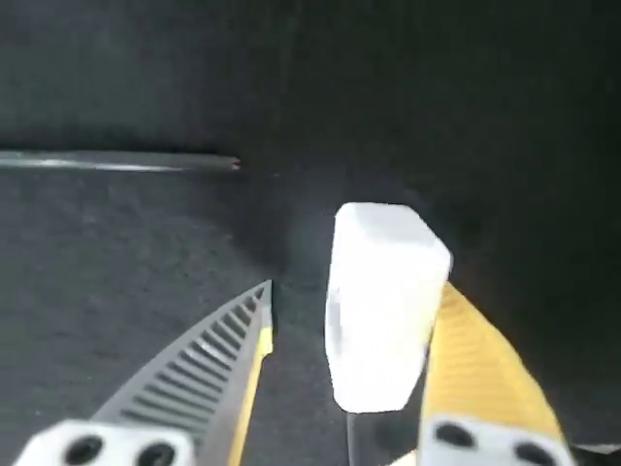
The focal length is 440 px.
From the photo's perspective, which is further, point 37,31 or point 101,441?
point 37,31

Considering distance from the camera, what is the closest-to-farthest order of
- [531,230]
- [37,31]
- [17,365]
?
[37,31], [531,230], [17,365]

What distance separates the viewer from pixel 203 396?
0.277 feet

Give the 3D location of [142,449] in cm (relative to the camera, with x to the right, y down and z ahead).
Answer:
(-2.5, 3.5, 7.0)

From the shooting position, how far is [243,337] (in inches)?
4.00

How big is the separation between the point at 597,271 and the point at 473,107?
0.210 feet

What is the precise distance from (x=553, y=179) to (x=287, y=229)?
71 mm

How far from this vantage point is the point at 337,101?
0.106 meters

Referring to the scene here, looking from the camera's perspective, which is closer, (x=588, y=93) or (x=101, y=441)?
(x=101, y=441)

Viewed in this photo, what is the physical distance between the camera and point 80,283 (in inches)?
5.07

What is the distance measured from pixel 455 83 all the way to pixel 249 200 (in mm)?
58

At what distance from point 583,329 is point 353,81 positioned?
10.5 centimetres

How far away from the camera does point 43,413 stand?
0.153 m

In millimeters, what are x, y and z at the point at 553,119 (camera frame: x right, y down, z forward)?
(62, -26, 108)

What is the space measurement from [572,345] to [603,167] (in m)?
0.059

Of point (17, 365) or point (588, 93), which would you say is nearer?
point (588, 93)

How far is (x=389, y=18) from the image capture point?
0.322 ft

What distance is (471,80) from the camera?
0.341 feet

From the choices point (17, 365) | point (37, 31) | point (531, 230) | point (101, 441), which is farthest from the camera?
point (17, 365)

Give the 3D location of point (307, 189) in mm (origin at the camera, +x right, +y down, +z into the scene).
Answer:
(2, -10, 116)

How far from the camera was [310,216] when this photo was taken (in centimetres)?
11.9

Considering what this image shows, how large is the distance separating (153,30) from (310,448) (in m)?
0.143

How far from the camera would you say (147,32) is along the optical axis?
9.9 centimetres
